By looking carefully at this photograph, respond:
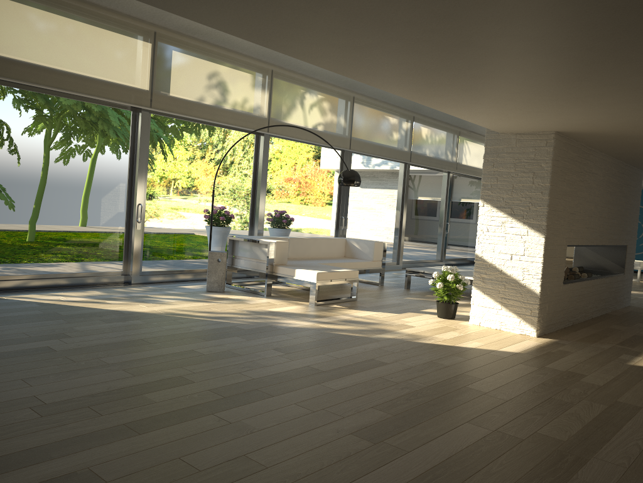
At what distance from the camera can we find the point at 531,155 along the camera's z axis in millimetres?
5348

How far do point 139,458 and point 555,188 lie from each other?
449cm

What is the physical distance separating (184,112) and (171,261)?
187cm

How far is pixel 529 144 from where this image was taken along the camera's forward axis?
17.6ft

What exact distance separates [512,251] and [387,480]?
12.1ft

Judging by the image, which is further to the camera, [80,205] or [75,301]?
[80,205]

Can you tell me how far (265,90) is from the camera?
25.6 feet

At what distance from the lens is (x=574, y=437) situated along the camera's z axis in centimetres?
285

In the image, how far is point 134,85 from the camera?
631 cm

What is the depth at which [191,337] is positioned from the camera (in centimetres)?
433

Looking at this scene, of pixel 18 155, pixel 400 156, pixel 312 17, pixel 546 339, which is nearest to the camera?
pixel 312 17

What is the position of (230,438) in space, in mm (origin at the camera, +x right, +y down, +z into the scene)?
(-412, 925, 2525)

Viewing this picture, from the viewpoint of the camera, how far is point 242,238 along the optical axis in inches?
268

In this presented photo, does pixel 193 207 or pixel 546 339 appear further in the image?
pixel 193 207

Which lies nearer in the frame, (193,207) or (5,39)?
(5,39)

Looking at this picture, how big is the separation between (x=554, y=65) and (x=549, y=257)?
2.73 metres

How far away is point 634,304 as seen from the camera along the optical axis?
27.3 feet

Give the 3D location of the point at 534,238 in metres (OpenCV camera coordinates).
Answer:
(2.03, 0.04, 5.32)

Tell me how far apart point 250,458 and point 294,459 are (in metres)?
0.19

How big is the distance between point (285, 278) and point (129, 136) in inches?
98.5

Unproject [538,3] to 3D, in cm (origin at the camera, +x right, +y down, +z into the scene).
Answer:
(87, -93, 224)

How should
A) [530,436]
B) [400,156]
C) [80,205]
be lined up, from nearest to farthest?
[530,436]
[80,205]
[400,156]

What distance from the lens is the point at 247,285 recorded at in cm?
733
